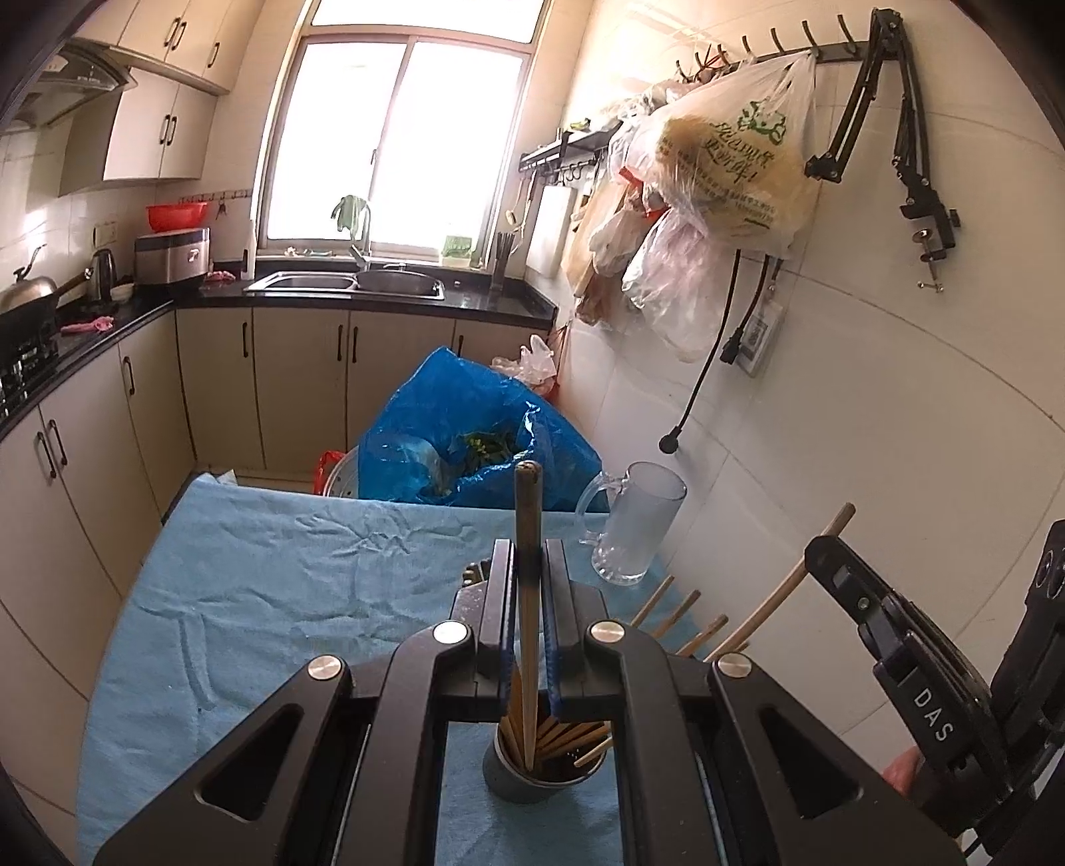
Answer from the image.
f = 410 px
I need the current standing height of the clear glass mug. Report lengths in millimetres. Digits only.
145
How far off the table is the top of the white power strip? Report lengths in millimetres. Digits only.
384
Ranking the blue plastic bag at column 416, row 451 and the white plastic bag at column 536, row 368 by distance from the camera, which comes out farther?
white plastic bag
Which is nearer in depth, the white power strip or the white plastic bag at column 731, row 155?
white plastic bag
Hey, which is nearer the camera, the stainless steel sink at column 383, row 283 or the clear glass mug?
clear glass mug
